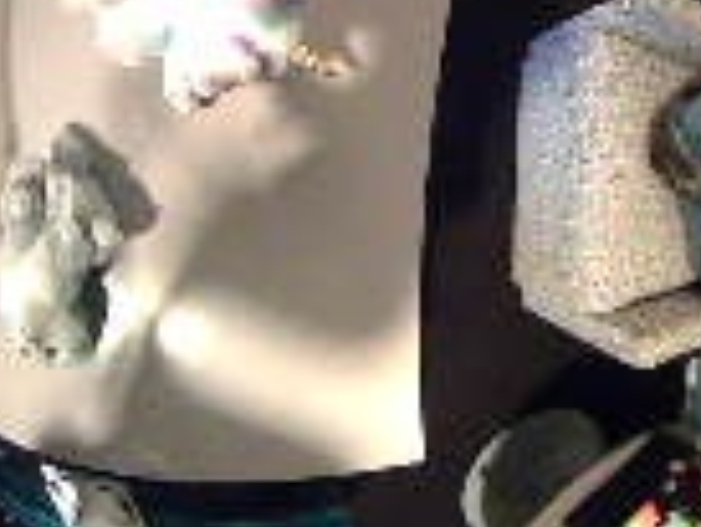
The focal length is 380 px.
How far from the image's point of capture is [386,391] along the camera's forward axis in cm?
34.7

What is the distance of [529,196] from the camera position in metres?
0.938

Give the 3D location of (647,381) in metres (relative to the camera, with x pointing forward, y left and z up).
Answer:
(1.325, -1.212, -0.597)

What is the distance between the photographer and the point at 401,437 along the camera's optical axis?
357 millimetres

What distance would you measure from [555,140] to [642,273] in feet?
1.297

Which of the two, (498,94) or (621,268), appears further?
(498,94)

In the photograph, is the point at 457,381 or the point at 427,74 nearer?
the point at 427,74

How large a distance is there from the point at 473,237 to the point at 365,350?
0.856 metres

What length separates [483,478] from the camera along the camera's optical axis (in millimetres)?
1276

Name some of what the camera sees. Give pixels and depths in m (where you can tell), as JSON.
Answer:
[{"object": "grey-white toy", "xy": [48, 248]}, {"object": "plush toy", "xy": [202, 23]}, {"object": "patterned armchair", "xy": [626, 186], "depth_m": 0.661}]

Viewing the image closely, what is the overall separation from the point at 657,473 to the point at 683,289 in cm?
49.3

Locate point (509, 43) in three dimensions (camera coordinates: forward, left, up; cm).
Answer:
(99.5, -42.3, 67.7)

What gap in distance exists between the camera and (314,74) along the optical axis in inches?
11.53

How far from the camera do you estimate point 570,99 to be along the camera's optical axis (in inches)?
27.90

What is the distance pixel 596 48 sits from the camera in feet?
1.995

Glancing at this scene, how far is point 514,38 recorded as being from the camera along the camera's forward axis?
3.252 feet

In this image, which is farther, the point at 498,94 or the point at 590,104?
the point at 498,94

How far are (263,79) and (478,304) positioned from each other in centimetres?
101.0
